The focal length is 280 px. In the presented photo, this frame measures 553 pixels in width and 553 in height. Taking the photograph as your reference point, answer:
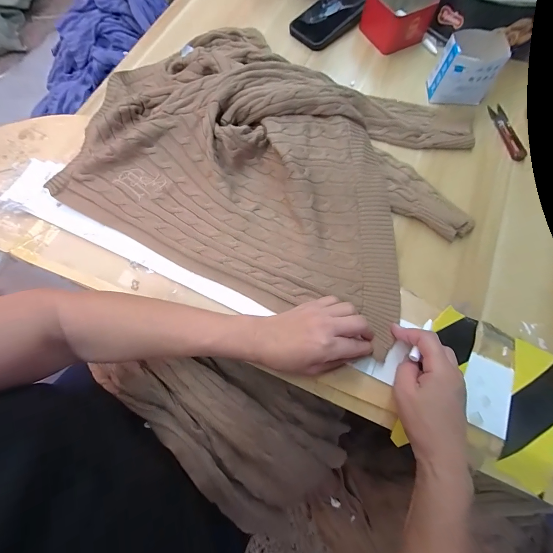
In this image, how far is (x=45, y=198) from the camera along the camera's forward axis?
0.395m

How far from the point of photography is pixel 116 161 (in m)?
0.405

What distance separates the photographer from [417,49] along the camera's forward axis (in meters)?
0.531

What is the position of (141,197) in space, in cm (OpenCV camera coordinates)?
(-19.4, -11.3, 40.0)

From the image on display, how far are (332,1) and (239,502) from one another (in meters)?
0.904

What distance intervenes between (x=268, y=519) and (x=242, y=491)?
0.070 metres

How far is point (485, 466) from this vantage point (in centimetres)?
31.3

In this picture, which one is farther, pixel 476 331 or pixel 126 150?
pixel 126 150

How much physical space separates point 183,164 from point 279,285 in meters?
0.235

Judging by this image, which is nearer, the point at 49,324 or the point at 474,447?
the point at 49,324

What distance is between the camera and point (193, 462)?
0.327 meters

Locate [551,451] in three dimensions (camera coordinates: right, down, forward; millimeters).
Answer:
(307, 195, 310)

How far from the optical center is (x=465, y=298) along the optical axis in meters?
0.372

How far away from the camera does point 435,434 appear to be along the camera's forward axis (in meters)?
0.241

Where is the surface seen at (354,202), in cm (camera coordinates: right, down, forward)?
(10.9, -10.4, 39.1)

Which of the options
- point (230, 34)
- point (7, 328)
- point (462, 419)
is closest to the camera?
point (7, 328)

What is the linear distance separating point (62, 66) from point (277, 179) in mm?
1166

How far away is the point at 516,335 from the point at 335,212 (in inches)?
11.22

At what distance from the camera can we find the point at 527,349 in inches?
13.94

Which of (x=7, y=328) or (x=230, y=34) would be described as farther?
(x=230, y=34)

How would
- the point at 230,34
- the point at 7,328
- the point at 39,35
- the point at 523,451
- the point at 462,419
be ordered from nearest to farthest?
the point at 7,328 → the point at 462,419 → the point at 523,451 → the point at 230,34 → the point at 39,35

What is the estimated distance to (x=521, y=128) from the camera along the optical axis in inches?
18.49

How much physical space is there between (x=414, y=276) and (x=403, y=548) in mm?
282
